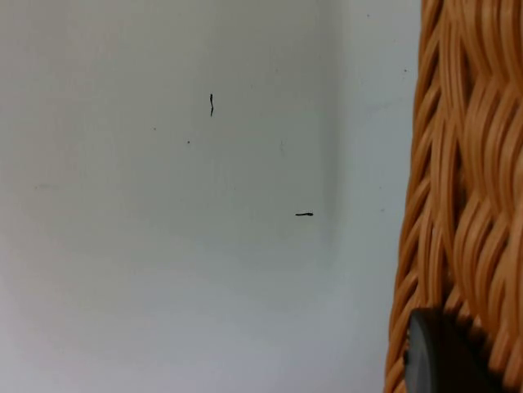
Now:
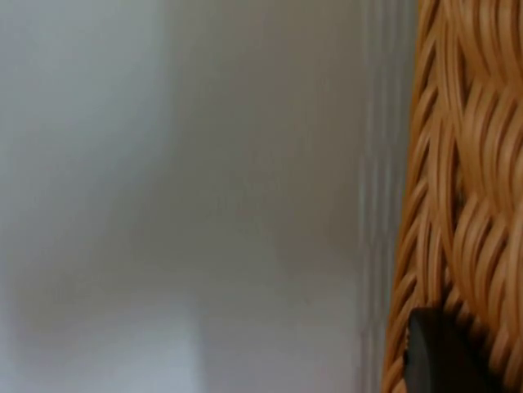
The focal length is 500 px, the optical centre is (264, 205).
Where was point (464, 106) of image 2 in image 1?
moved
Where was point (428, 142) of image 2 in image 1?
moved
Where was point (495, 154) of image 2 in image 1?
moved
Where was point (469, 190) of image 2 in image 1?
moved
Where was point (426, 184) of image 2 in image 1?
moved
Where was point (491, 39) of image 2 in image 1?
moved
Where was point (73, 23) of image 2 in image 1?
out of view
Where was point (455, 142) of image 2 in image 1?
moved
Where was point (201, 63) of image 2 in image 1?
out of view
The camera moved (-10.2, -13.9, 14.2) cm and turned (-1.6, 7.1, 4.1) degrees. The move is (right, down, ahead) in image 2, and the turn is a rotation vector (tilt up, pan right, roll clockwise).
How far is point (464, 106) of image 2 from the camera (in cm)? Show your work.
Match in image 1: it moved, so can't triangulate
Estimated depth ~ 10.2 cm
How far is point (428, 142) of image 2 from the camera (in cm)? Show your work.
Match in image 1: it moved, so can't triangulate
Estimated depth ~ 11.5 cm
